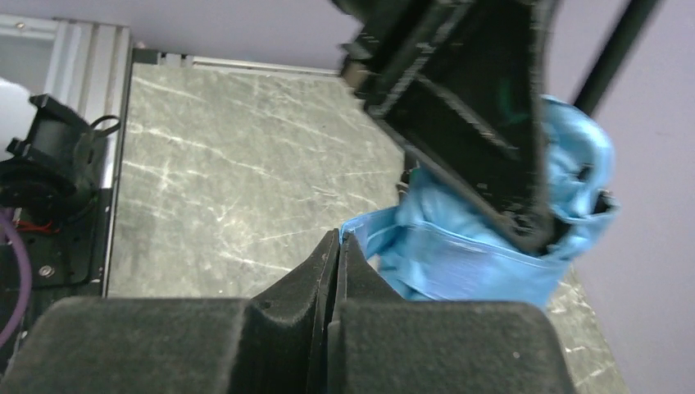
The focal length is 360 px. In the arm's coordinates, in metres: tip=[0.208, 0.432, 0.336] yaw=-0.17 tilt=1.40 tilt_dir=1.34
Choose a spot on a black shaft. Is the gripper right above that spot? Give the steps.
Black shaft: at (601, 70)
Going straight down, the gripper lands at: (265, 341)
Error right in the picture ≈ 0.072 m
Error up in the picture ≈ 0.042 m
Picture right, in the arm's axes = (cos(yaw), sin(yaw)) = (cos(-0.17), sin(-0.17)) = (0.986, -0.169)
Picture up, in the arm's axes = (-sin(yaw), cos(yaw)) = (0.169, 0.986)
Move = error right × picture right + error up × picture up = 0.072 × (0.986, -0.169) + 0.042 × (0.169, 0.986) = (0.078, 0.029) m
New position = tip + move = (0.208, 0.432) + (0.078, 0.029) = (0.286, 0.461) m
Length of the move = √(0.078² + 0.029²) = 0.083 m
Lined up (within 0.02 m)? 0.083 ≥ 0.02, so no
